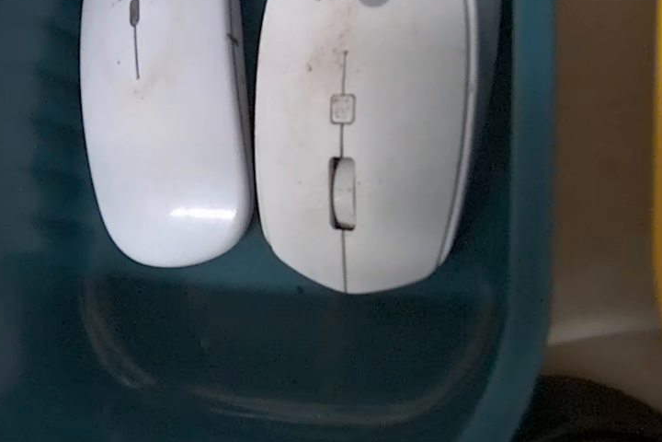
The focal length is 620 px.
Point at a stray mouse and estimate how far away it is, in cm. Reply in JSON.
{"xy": [382, 18], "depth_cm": 14.4}
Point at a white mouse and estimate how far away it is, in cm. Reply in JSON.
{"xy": [161, 53], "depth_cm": 18.2}
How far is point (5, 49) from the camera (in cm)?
19.5
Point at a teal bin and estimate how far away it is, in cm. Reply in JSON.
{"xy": [216, 406], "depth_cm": 18.9}
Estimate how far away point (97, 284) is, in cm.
21.3
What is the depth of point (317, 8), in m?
0.153
